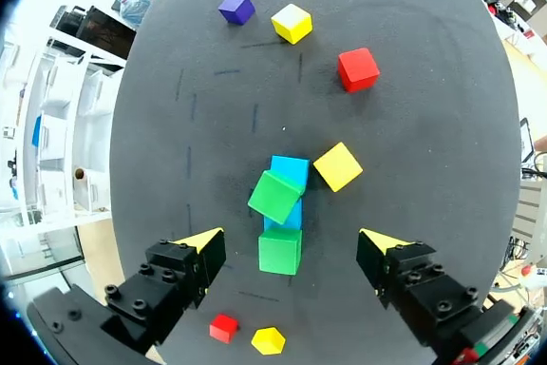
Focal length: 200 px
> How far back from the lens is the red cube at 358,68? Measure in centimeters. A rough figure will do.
around 16 centimeters
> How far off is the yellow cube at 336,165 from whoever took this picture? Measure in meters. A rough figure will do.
around 0.16 meters
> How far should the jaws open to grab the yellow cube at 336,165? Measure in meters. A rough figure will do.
around 0.03 meters
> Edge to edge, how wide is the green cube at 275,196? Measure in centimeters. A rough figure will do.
around 3 centimeters
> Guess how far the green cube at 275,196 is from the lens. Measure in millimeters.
around 139 millimeters
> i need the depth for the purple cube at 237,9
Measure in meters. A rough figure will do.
around 0.18 meters
